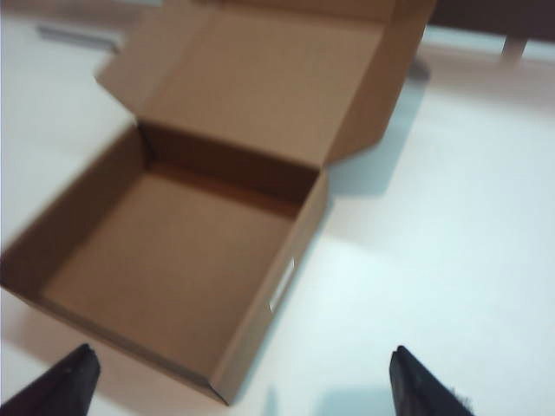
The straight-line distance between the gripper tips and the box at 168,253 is 28 centimetres.
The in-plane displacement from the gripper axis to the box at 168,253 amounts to 10 centimetres to the left and 14 centimetres down.
